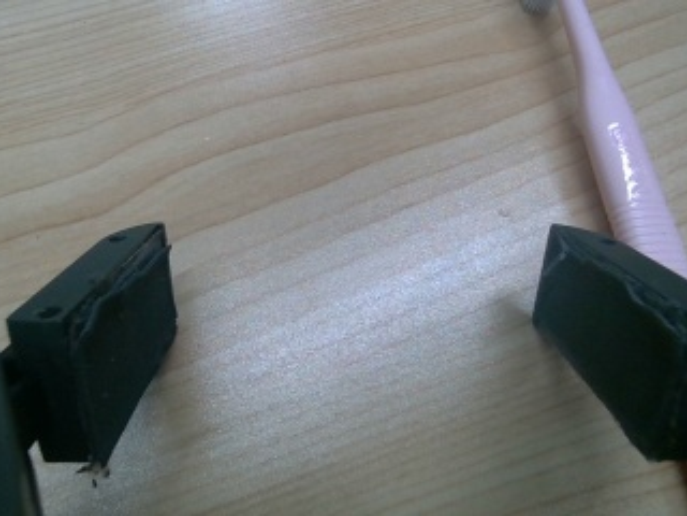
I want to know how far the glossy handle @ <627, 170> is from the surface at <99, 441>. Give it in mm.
129

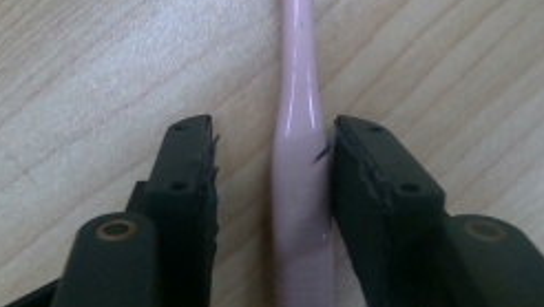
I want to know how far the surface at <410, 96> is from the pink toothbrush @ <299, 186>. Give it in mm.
37

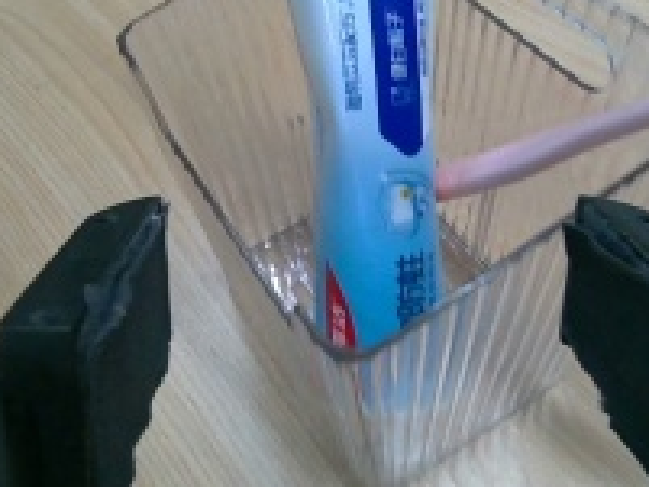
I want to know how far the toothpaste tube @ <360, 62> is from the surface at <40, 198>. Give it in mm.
178

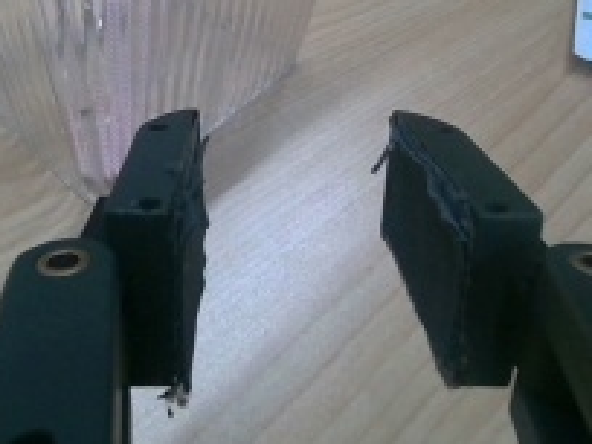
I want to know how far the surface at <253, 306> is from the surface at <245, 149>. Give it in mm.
57

